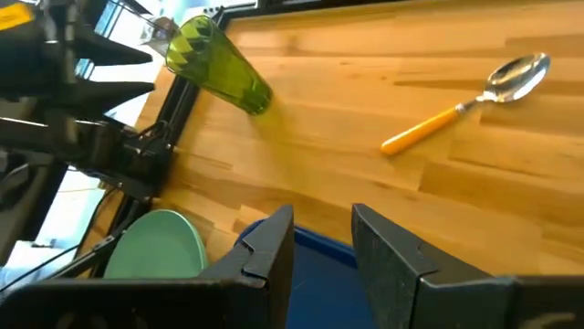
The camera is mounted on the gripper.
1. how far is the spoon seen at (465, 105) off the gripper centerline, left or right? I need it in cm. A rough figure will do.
Something like 19 centimeters to the right.
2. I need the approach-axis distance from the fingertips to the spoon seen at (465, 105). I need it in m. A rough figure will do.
Approximately 0.26 meters.
